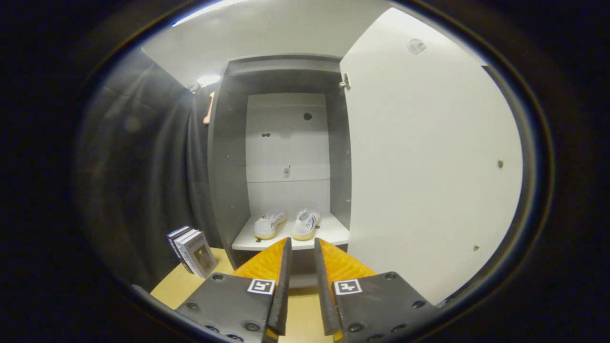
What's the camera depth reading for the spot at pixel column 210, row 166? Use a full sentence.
The distance between the camera and the spot at pixel column 210, row 166 comes out to 11.7in.

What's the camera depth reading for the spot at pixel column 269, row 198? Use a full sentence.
The distance between the camera and the spot at pixel column 269, row 198 comes out to 24.4in.

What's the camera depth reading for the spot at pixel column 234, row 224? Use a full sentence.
The distance between the camera and the spot at pixel column 234, row 224 comes out to 15.8in.

